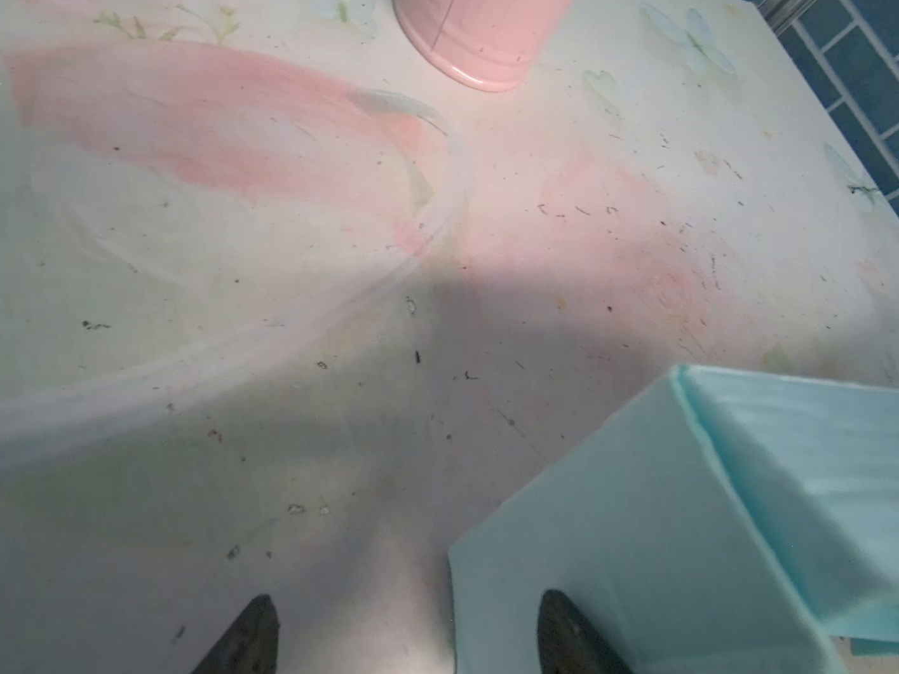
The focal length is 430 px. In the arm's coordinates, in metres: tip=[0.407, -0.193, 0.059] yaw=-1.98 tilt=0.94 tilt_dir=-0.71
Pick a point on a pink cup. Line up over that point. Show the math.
Pink cup: at (479, 2)
Spot straight below the gripper: (342, 600)
Gap right in the picture ≈ 0.047 m
Gap up in the picture ≈ 0.255 m
Picture right, in the arm's axes = (cos(yaw), sin(yaw)) = (cos(-1.98), sin(-1.98)) = (-0.398, -0.917)
Picture up, in the arm's axes = (-sin(yaw), cos(yaw)) = (0.917, -0.398)
Move = gap right × picture right + gap up × picture up = 0.047 × (-0.398, -0.917) + 0.255 × (0.917, -0.398) = (0.215, -0.145) m
Goal = tip + move = (0.407, -0.193) + (0.215, -0.145) = (0.622, -0.338) m
Length of the move = √(0.215² + (-0.145)²) = 0.259 m
Lined up to begin with (within 0.02 m)? 0.259 ≥ 0.02, so no
